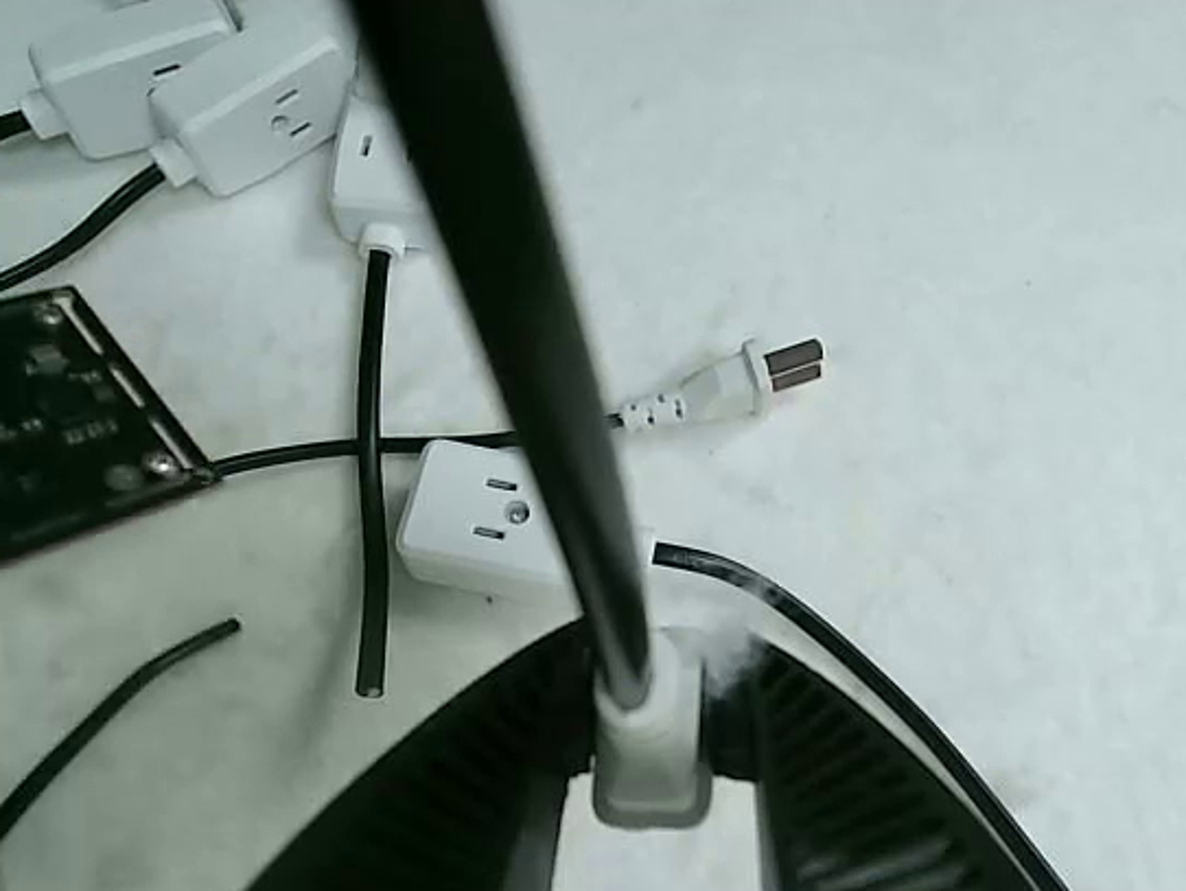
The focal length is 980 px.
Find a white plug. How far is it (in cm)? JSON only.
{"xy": [650, 758], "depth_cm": 11.7}
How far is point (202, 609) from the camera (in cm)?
22.2
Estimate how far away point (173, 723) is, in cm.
21.2
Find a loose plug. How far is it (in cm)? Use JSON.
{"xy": [745, 382], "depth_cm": 24.1}
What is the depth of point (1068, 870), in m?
0.217
